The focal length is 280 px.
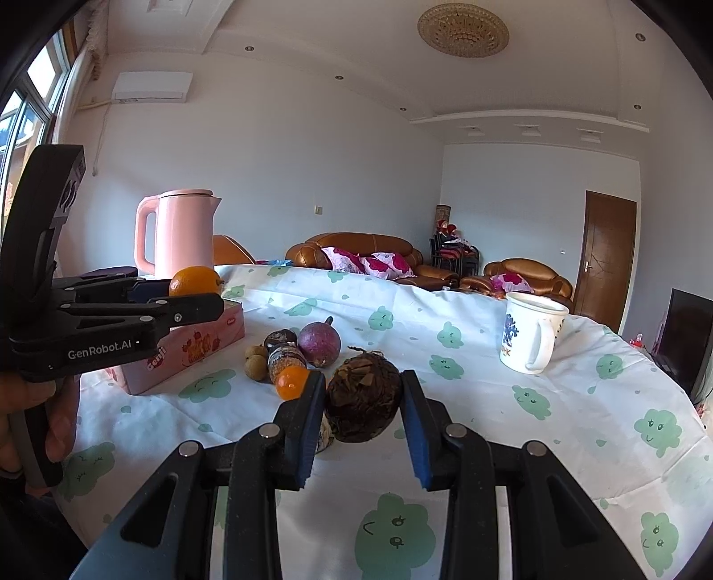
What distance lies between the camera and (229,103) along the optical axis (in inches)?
76.80

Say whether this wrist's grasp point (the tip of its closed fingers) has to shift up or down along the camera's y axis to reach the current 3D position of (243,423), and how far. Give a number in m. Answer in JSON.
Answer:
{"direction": "down", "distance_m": 0.058}

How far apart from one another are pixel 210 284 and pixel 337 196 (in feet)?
10.821

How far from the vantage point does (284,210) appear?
2771 mm

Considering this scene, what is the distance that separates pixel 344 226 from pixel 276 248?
38.09 inches

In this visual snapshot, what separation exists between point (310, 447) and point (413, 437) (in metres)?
0.035

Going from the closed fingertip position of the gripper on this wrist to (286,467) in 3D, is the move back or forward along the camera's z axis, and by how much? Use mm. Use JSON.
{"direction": "back", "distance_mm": 66}

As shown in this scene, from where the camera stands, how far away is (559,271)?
323.0 centimetres

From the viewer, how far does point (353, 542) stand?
0.109 metres

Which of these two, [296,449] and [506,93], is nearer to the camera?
[296,449]

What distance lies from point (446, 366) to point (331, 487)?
226mm

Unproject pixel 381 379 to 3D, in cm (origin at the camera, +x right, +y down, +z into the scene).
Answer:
(0.9, 2.8, 10.5)

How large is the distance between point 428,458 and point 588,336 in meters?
0.462

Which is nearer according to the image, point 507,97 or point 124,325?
point 124,325

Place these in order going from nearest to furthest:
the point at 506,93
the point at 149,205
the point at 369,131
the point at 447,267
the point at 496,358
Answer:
the point at 496,358, the point at 149,205, the point at 506,93, the point at 369,131, the point at 447,267

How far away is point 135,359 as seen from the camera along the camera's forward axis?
0.091 metres

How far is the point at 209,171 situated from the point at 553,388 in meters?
2.852

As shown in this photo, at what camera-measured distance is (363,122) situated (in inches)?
121.19

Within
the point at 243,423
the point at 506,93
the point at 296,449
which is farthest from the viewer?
the point at 506,93

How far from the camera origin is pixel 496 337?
0.411 m

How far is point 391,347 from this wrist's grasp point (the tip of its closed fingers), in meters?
0.246

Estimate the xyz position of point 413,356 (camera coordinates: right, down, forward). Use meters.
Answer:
(0.070, 0.064, 0.348)

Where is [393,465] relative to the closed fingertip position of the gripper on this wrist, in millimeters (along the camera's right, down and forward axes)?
(23, 76, 42)

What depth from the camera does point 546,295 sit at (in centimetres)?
286.6

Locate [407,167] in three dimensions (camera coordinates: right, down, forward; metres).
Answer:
(0.735, -2.185, 3.832)

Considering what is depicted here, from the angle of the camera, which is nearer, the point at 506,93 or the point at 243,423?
the point at 243,423

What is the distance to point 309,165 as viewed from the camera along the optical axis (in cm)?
280.2
